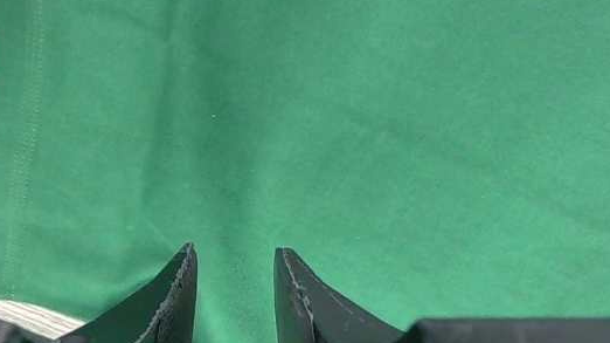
remaining gripper advance to the green cloth near (318, 91)	7.7 centimeters
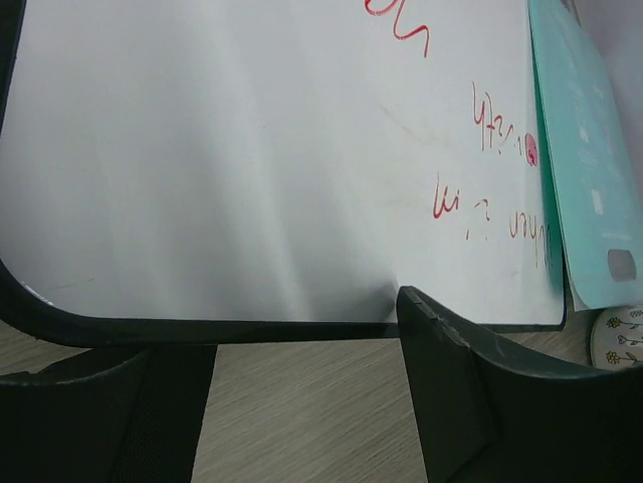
remaining gripper advance to the whiteboard near (272, 162)	2.3 centimeters
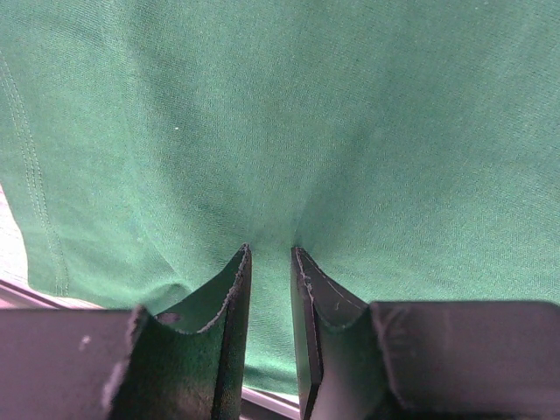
remaining gripper advance to the green cloth near (289, 131)	2.1 centimeters
